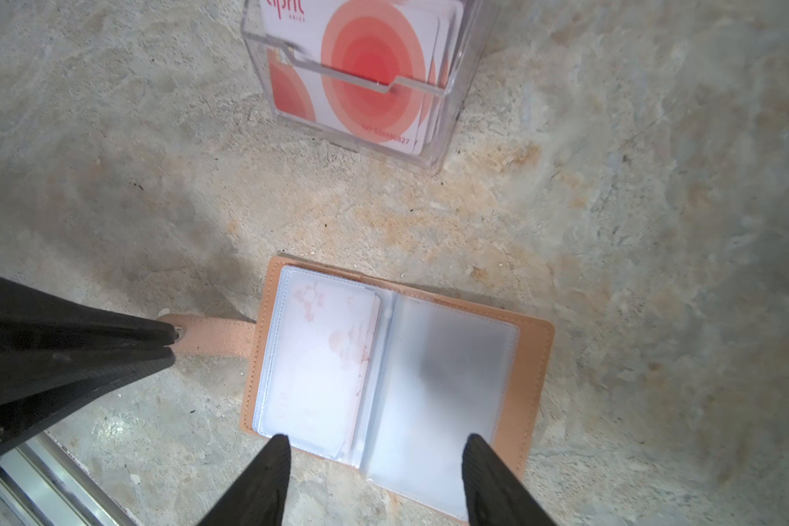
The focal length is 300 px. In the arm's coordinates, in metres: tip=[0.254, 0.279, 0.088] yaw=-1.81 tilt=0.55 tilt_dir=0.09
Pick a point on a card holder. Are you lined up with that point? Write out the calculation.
Card holder: at (390, 369)
Where the gripper would land: (399, 384)
Error right in the picture ≈ -0.005 m
Error up in the picture ≈ 0.008 m
Picture right, in the arm's axes = (cos(yaw), sin(yaw)) = (cos(-1.81), sin(-1.81)) = (-0.237, -0.972)
Picture up, in the arm's axes = (-sin(yaw), cos(yaw)) = (0.972, -0.237)
Move = error right * picture right + error up * picture up = -0.005 * (-0.237, -0.972) + 0.008 * (0.972, -0.237) = (0.009, 0.003) m
New position = tip + move = (0.254, 0.279) + (0.009, 0.003) = (0.263, 0.282) m
Distance to move = sqrt(0.009^2 + 0.003^2) = 0.009 m
Lined up (within 0.02 m)? 0.009 < 0.02, so yes
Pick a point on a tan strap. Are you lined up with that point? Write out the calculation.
Tan strap: at (208, 336)
Where the gripper would land: (399, 384)
Error right in the picture ≈ -0.124 m
Error up in the picture ≈ 0.021 m
Picture right, in the arm's axes = (cos(yaw), sin(yaw)) = (cos(-1.81), sin(-1.81)) = (-0.237, -0.972)
Picture up, in the arm's axes = (-sin(yaw), cos(yaw)) = (0.972, -0.237)
Move = error right * picture right + error up * picture up = -0.124 * (-0.237, -0.972) + 0.021 * (0.972, -0.237) = (0.050, 0.116) m
New position = tip + move = (0.254, 0.279) + (0.050, 0.116) = (0.304, 0.395) m
Distance to move = sqrt(0.050^2 + 0.116^2) = 0.126 m
Lined up (within 0.02 m)? 0.126 >= 0.02, so no
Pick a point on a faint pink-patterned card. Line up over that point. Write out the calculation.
Faint pink-patterned card: at (320, 351)
Where the gripper would land: (399, 384)
Error right in the picture ≈ -0.046 m
Error up in the picture ≈ 0.016 m
Picture right, in the arm's axes = (cos(yaw), sin(yaw)) = (cos(-1.81), sin(-1.81)) = (-0.237, -0.972)
Picture up, in the arm's axes = (-sin(yaw), cos(yaw)) = (0.972, -0.237)
Move = error right * picture right + error up * picture up = -0.046 * (-0.237, -0.972) + 0.016 * (0.972, -0.237) = (0.026, 0.041) m
New position = tip + move = (0.254, 0.279) + (0.026, 0.041) = (0.280, 0.320) m
Distance to move = sqrt(0.026^2 + 0.041^2) = 0.049 m
Lined up before the move (within 0.02 m)? 0.049 >= 0.02, so no
